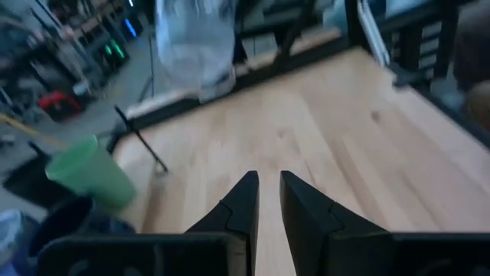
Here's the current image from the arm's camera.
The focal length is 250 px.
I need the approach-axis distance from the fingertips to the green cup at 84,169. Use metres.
0.232m.

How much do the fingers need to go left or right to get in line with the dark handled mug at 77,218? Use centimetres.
26.1cm left, roughly.

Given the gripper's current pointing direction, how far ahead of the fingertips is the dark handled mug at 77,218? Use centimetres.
Around 20.4cm forward.

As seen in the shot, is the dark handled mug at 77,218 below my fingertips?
Yep.

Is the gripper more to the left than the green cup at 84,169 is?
nope

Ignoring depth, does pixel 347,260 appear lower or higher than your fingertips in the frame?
In the frame, pixel 347,260 appears lower than the fingertips.

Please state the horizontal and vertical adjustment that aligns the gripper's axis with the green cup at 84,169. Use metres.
Move 0.252m left and 0.109m down.

